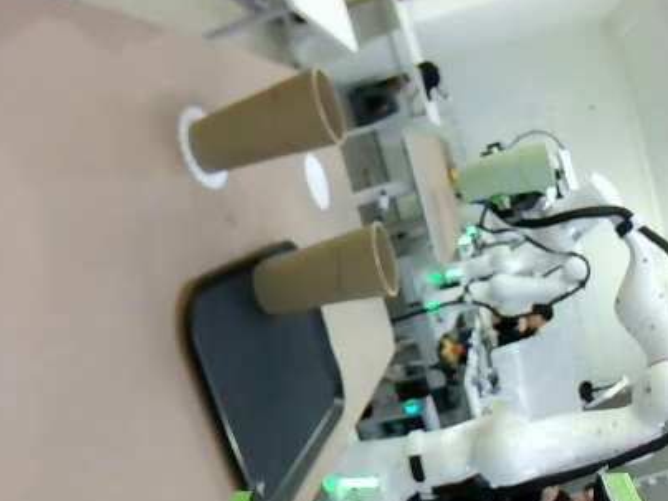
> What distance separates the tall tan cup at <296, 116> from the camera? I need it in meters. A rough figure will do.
0.59 meters
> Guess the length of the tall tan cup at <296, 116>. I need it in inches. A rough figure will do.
7 inches
